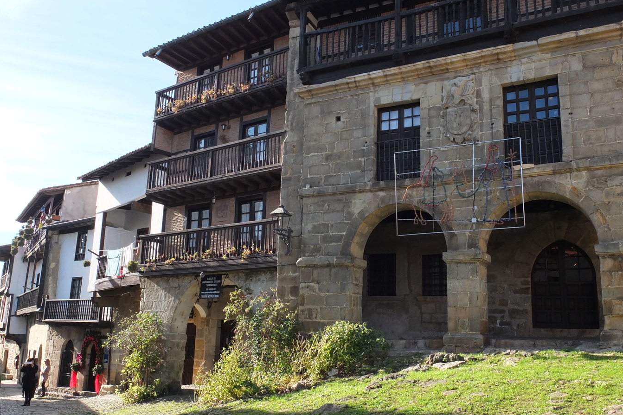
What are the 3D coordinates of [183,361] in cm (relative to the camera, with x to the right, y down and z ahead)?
(-388, 469, 1834)

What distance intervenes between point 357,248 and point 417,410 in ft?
21.3

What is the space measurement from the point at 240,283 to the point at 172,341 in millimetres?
2948

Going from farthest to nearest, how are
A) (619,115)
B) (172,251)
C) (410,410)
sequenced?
(172,251), (619,115), (410,410)

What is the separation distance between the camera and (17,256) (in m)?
37.7

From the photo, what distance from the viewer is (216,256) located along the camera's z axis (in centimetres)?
1695

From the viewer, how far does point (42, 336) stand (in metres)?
29.5

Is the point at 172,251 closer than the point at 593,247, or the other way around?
the point at 593,247

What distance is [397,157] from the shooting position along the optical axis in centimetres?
1431

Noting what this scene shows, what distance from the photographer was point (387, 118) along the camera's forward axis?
14.8 metres

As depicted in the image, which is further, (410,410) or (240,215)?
(240,215)

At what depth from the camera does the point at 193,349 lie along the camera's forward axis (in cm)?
2157

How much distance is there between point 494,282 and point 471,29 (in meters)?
6.08

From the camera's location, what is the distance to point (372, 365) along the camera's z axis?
39.6 ft

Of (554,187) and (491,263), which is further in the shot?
(491,263)

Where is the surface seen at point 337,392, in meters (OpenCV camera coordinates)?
(0.45, 3.13, 10.14)

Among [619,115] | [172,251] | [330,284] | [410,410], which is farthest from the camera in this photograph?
[172,251]

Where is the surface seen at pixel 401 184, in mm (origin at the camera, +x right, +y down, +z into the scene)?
(2059, -519, 13736)

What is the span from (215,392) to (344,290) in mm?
3744

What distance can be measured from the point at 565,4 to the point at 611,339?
716cm

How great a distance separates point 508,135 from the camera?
1307 cm

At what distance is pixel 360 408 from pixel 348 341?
136 inches

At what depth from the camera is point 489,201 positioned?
12.8 meters
